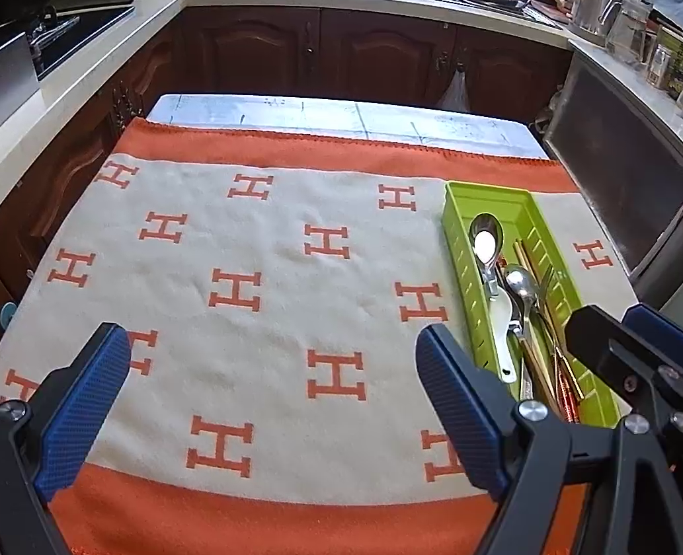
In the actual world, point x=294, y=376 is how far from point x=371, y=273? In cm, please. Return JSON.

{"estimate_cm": 12.8}

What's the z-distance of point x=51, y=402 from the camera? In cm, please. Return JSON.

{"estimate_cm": 7.2}

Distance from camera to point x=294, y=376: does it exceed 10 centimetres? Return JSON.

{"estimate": true}

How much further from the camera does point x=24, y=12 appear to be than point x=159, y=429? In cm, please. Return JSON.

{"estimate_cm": 17.7}

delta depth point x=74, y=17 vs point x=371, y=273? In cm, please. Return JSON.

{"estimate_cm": 16.9}

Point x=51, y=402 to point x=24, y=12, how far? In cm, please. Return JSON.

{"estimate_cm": 78.5}

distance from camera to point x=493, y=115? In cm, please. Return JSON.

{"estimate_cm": 105.8}

